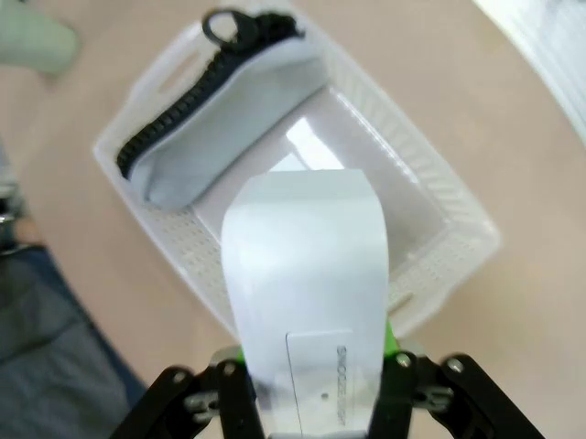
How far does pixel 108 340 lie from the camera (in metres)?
0.372

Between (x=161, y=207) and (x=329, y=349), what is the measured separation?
0.226 metres

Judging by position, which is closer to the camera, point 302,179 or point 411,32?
point 302,179

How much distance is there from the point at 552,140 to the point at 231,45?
31.6cm

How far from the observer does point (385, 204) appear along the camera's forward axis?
29.7cm

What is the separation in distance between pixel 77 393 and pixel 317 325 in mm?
385

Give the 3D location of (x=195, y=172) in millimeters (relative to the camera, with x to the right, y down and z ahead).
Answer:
(-91, -56, 276)

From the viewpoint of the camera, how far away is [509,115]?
266mm

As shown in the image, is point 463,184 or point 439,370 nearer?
point 439,370

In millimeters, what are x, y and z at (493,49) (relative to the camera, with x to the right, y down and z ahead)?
(198, -190, 258)

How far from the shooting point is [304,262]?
0.088 m

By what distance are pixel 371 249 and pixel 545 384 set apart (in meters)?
0.391

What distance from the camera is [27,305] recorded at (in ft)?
1.014

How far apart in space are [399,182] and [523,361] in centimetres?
25.1

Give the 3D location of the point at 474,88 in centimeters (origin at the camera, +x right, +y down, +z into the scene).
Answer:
(17.0, -14.4, 26.8)

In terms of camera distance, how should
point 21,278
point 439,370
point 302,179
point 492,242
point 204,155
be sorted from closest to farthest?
point 439,370, point 302,179, point 492,242, point 204,155, point 21,278

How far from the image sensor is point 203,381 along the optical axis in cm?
10.1

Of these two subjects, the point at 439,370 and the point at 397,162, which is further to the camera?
the point at 397,162

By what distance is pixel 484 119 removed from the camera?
272 millimetres

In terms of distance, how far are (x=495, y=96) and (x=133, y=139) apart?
32.9cm

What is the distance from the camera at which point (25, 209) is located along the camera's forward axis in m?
0.372

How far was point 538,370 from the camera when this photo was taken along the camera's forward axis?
294 mm

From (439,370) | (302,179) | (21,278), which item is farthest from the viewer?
(21,278)
